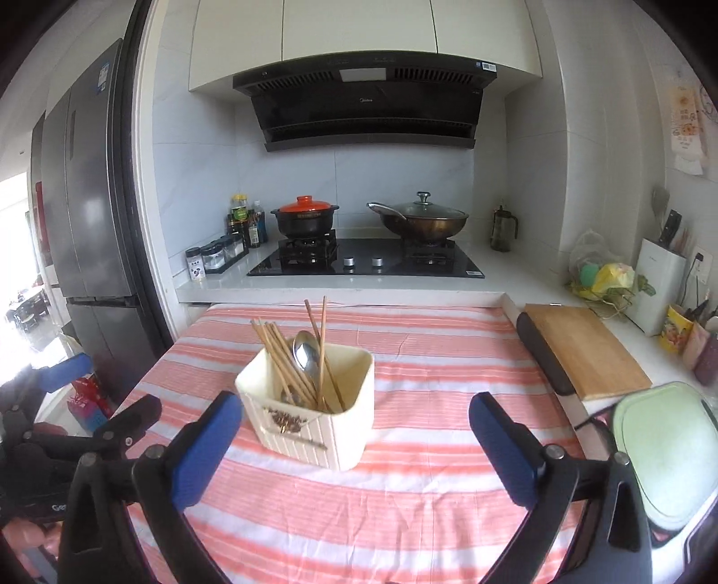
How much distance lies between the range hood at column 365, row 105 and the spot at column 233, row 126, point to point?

64.8 centimetres

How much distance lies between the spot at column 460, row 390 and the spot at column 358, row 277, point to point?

45.7 centimetres

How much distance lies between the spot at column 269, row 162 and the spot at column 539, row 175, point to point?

114.5 centimetres

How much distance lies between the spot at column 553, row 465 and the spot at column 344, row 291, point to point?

69.2 centimetres

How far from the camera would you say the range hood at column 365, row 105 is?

83.4 centimetres

